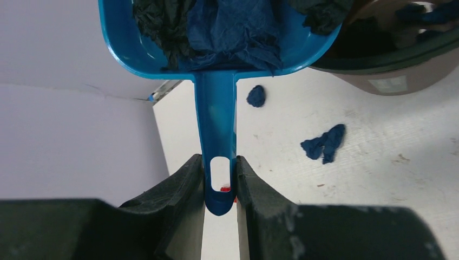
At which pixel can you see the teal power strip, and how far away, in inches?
Not visible

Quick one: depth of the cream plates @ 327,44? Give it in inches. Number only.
No cream plates visible

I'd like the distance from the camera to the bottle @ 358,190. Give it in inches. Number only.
No bottle visible

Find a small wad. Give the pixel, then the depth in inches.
256,96, 18.7 inches

